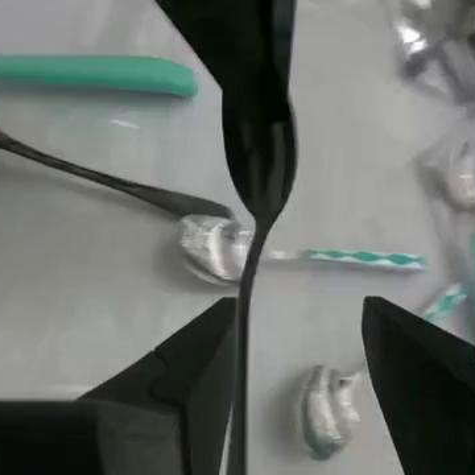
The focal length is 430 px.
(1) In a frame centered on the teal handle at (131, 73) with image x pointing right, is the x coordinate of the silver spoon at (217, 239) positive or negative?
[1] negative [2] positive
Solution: [2]
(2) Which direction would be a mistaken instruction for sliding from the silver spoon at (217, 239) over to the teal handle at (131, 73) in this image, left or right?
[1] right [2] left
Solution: [1]
